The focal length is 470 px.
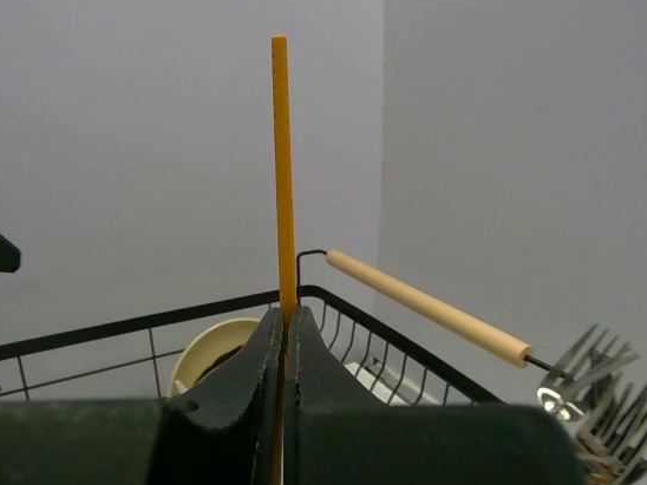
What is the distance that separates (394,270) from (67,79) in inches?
17.93

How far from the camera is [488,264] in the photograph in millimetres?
516

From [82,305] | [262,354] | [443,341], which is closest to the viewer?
[262,354]

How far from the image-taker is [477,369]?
547 mm

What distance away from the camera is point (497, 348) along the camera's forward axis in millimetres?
337

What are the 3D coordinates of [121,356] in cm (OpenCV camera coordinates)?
(-24.0, 13.5, 53.6)

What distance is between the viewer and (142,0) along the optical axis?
46.3cm

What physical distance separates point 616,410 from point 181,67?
0.48 m

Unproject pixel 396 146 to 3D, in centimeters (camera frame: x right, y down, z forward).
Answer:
(9.5, -12.5, 62.1)

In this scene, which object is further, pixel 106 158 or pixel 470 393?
pixel 106 158

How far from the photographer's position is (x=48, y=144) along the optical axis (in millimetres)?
452

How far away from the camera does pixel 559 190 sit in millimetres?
434

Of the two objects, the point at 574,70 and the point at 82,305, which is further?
the point at 82,305

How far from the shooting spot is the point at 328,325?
0.66m

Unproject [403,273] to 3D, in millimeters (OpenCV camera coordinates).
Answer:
(109, 42, 644)

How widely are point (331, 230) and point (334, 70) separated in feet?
0.67

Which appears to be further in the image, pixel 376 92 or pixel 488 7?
pixel 376 92

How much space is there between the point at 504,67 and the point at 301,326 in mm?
435

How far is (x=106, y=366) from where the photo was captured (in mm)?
532

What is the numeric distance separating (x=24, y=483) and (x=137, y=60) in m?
0.52

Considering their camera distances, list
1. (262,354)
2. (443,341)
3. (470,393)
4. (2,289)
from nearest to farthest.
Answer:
(262,354), (470,393), (2,289), (443,341)

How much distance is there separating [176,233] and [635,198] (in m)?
0.45

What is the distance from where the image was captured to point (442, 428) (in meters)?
0.03
